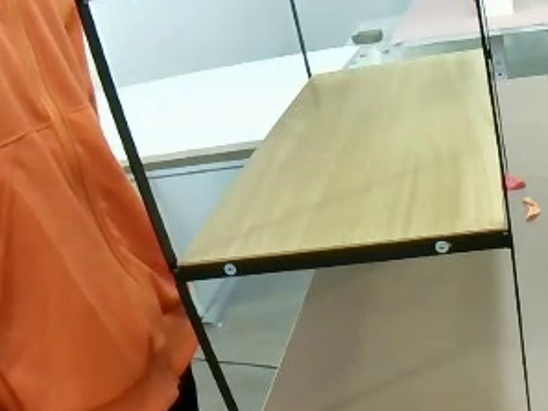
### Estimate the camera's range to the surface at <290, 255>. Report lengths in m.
roughly 0.383 metres

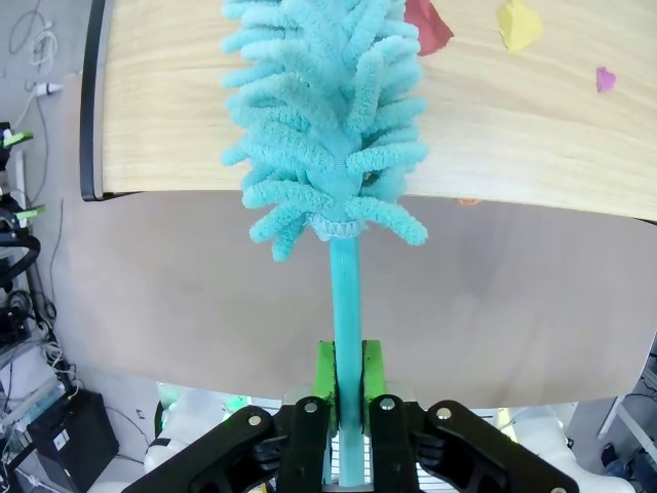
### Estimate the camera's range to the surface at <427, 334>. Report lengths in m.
roughly 0.577 metres

